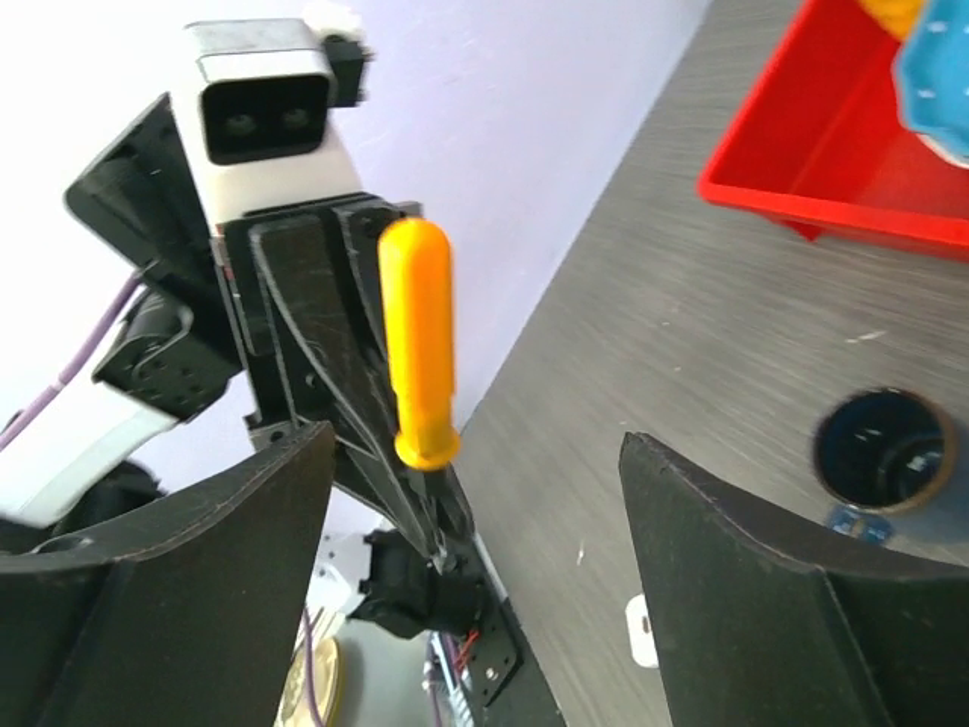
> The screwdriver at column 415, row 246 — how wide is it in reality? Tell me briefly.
About 17 mm across.
